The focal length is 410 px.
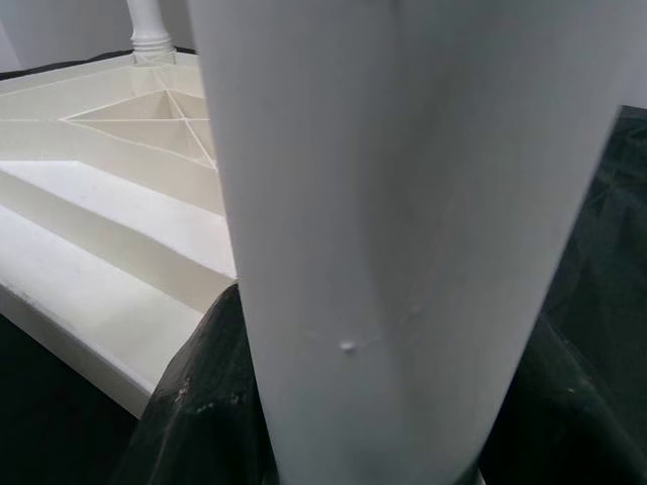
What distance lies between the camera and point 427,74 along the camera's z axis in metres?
0.044

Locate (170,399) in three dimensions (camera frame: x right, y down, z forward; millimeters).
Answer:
(-21, 23, 56)

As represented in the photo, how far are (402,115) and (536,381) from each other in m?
0.041

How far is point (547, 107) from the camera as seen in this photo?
0.157ft

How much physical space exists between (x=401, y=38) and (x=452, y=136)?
0.041 ft

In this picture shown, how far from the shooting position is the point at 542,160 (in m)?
0.051

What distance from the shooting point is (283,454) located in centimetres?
6.2

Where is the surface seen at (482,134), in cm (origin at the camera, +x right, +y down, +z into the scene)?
(1.9, -1.2, 4.8)

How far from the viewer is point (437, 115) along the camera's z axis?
4.6 centimetres

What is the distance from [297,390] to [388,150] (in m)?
0.035

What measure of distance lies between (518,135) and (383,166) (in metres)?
0.016

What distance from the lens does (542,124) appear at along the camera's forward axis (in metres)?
0.049

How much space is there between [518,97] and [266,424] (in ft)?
0.185

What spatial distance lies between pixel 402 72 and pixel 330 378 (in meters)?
0.039

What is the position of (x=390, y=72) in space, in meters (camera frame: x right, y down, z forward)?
(0.007, -0.018, 0.044)

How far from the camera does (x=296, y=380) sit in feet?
0.185

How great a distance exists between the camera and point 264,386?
0.060 metres

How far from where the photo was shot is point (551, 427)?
5.5 centimetres
